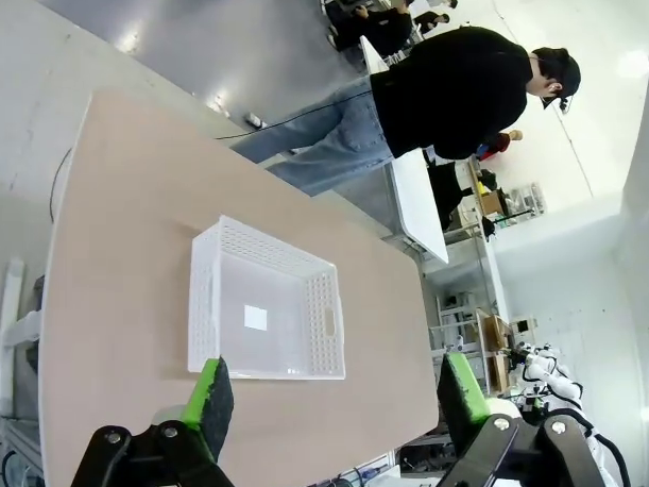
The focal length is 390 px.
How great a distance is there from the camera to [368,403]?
81.7 cm

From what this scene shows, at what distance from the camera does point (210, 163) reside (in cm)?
60.5

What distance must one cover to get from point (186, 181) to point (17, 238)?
0.89 meters

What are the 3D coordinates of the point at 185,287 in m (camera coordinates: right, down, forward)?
(-0.192, 0.061, 0.506)

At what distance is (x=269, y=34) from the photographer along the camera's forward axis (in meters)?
2.68

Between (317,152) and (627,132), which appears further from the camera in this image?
(627,132)

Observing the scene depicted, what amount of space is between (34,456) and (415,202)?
62.25 inches

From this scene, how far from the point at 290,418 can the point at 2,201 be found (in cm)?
113.8

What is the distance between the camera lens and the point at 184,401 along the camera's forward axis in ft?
1.47

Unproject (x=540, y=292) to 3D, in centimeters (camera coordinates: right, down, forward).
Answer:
(266.0, 60.5, 421.2)

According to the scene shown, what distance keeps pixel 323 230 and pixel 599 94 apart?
4.22 metres

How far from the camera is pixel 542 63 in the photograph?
1.04 metres

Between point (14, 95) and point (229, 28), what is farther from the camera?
point (229, 28)

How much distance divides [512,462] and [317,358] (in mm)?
615

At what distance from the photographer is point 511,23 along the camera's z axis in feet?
11.93

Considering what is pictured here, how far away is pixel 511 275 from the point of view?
14.331 feet

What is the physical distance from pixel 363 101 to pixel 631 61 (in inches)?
154.75

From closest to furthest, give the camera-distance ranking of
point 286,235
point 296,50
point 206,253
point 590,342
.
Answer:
point 206,253
point 286,235
point 296,50
point 590,342

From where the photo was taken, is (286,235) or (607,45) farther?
(607,45)

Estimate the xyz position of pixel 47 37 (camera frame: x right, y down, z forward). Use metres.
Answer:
(-1.156, -0.860, 1.133)

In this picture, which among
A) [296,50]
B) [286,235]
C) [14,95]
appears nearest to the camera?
[286,235]

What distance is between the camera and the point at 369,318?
927mm

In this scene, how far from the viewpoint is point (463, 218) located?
12.841 feet
